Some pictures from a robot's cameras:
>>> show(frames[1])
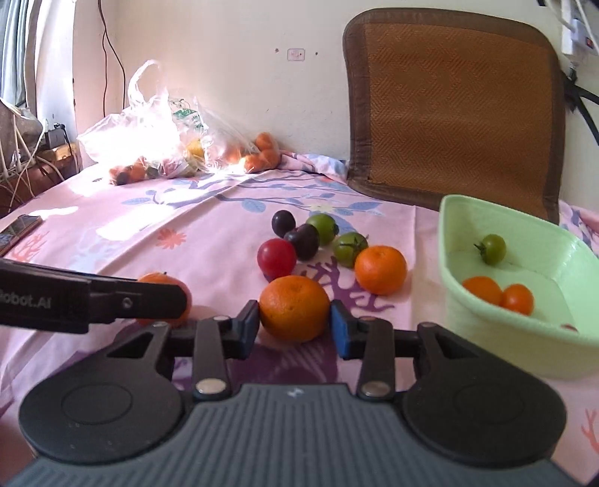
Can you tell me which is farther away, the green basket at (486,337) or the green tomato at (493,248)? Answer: The green tomato.
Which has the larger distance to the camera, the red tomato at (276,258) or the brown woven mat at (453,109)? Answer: The brown woven mat.
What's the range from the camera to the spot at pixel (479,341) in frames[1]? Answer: About 11.8 cm.
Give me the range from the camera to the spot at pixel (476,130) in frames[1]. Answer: About 33.2 cm.
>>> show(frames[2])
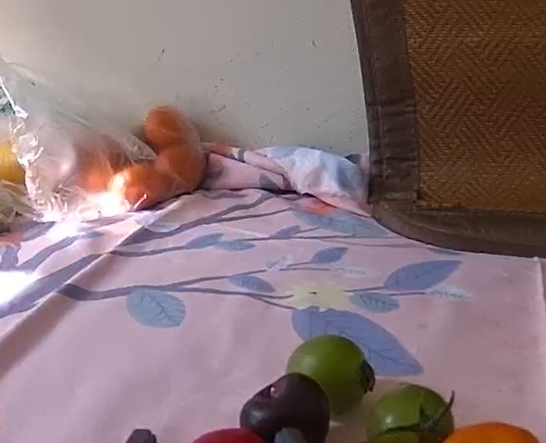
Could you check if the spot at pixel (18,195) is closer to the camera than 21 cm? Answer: No.
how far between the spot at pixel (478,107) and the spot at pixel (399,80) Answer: About 5.7 cm.
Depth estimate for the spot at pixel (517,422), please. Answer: About 19.2 cm.
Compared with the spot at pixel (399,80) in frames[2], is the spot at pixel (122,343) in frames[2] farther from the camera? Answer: No.
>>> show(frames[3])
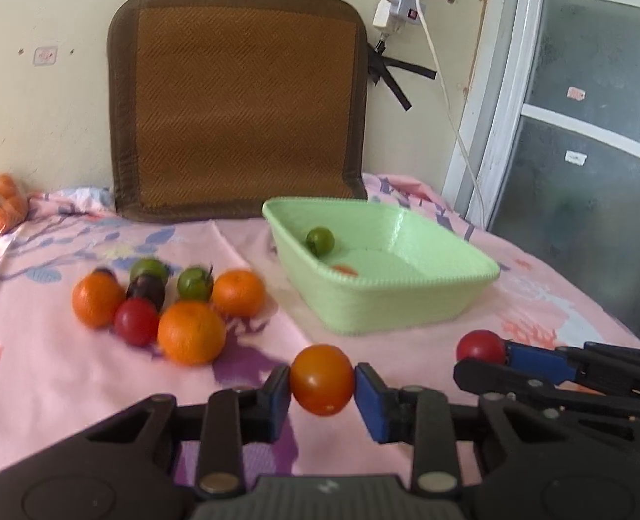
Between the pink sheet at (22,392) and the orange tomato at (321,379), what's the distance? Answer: About 16.6 cm.
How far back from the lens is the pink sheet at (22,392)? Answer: About 14.3 cm.
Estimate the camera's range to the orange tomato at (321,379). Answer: About 13.4 cm.
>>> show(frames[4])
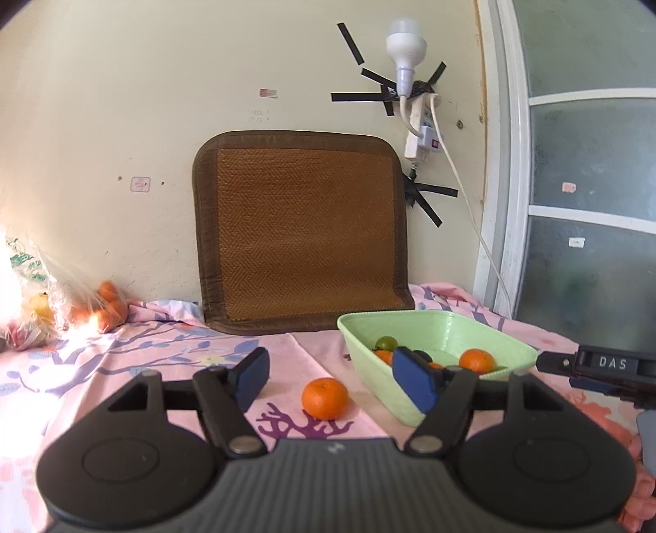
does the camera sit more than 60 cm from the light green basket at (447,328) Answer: No.
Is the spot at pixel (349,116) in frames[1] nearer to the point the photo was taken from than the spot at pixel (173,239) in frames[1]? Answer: No.
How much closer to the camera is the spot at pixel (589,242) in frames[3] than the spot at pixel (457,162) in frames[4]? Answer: 12.5 cm.
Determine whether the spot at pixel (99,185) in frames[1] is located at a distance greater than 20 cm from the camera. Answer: Yes.
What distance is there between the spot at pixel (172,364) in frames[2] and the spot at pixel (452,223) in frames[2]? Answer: About 19.7 cm.
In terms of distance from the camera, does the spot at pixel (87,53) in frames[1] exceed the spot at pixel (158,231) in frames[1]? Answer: Yes.
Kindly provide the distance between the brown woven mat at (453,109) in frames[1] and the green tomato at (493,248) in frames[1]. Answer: About 25.4 cm.
